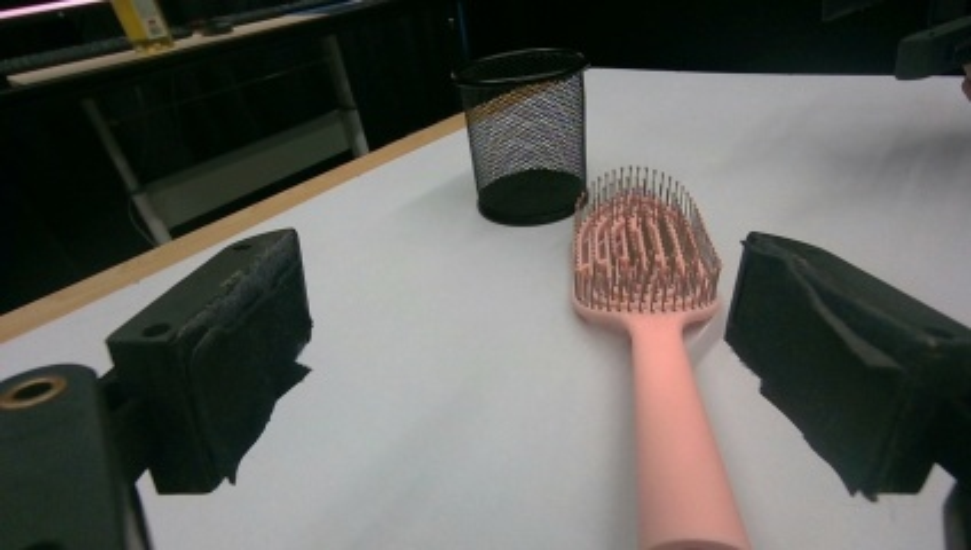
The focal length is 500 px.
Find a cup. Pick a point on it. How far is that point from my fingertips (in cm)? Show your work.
Where the fingertips would meet: pixel (529, 283), depth ≈ 11.2 cm
Cup: pixel (520, 85), depth ≈ 29.5 cm
Forward = object depth - fingertip depth = 29.5 - 11.2 = 18.3 cm
Right of the fingertips ≈ 1.1 cm
Down from the fingertips ≈ -11.4 cm
Total distance = √(forward² + right² + down²) = √(18.3² + 1.1² + (-11.4)²) = 21.6 cm
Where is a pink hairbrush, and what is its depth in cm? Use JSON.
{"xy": [644, 257], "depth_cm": 25.5}
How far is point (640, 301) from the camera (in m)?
0.234
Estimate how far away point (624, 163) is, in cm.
41.4
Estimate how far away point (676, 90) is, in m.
0.567
